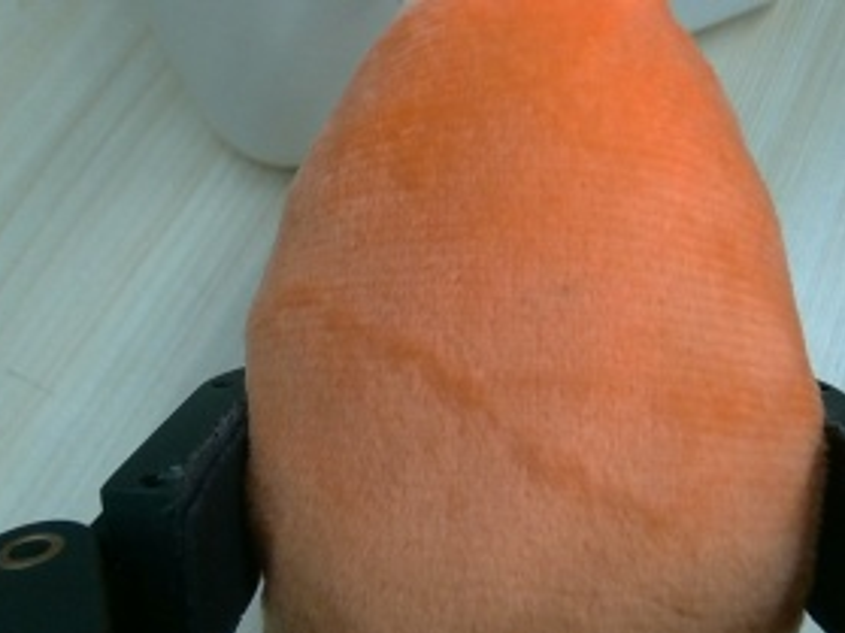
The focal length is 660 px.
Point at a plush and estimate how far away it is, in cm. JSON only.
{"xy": [537, 401], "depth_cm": 6.4}
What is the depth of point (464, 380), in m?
0.065
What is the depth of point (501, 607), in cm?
6.3
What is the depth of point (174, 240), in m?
0.231
